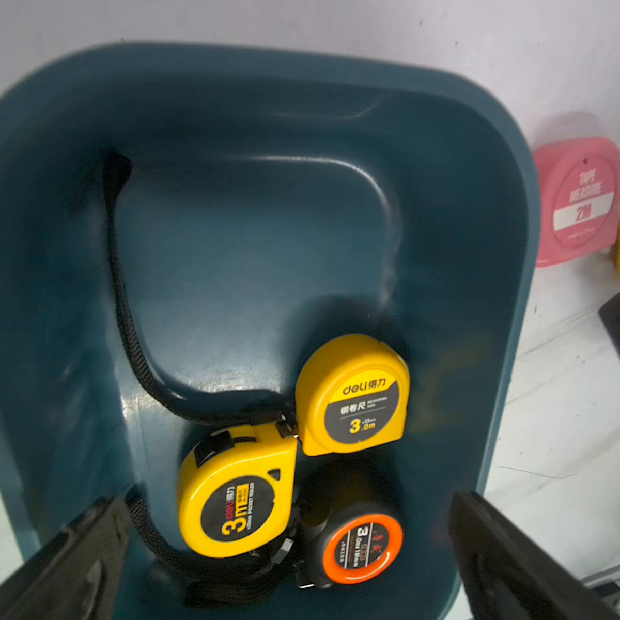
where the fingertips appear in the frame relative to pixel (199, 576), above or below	above
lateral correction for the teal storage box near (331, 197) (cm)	2.6 right
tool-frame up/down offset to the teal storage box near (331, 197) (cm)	6.1 up
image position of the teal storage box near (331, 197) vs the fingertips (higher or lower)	higher
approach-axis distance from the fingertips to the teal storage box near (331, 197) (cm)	9.5
